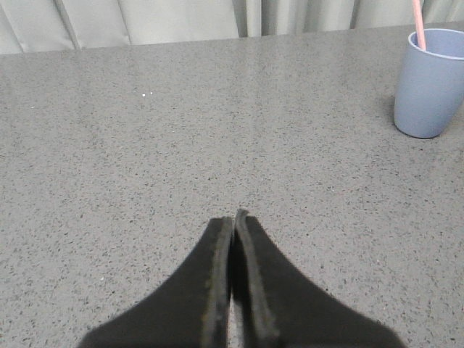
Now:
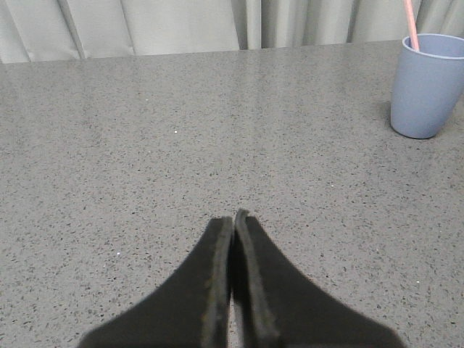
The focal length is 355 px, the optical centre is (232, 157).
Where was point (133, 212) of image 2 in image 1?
[131, 220]
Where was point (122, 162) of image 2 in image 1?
[119, 166]
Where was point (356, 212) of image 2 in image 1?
[357, 219]
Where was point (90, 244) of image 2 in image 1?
[88, 255]
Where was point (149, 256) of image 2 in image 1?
[148, 268]
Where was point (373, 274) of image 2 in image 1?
[373, 287]
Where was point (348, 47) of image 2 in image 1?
[351, 34]
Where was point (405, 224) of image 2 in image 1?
[407, 232]
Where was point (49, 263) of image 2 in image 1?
[47, 276]
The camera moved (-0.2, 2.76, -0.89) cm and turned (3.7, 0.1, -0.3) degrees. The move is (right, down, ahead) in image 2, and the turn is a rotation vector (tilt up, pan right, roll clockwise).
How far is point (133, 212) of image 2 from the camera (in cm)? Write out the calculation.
In image 1: (131, 220)
Lens distortion: small
With the camera's turn undone = (131, 220) rotated by (-3.7, -0.1, 0.3) degrees = (129, 243)
Disparity in y = 243 - 212 = 31 px
Pixels from centre = 243 - 157 = 86 px
Depth = (focal length × move down - pixels from centre × move ahead) / disparity = (355 × 2.76 - 86 × (-0.89)) / 31 = (979.8 - (-76.54)) / 31 = 1056.34 / 31 = 34.1 cm
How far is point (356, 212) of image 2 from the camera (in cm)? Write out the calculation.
In image 1: (357, 219)
Lens distortion: small
With the camera's turn undone = (357, 219) rotated by (-3.7, -0.1, 0.3) degrees = (358, 244)
Disparity in y = 244 - 212 = 32 px
Pixels from centre = 244 - 157 = 87 px
Depth = (focal length × move down - pixels from centre × move ahead) / disparity = (355 × 2.76 - 87 × (-0.89)) / 32 = (979.8 - (-77.43)) / 32 = 1057.23 / 32 = 33.0 cm
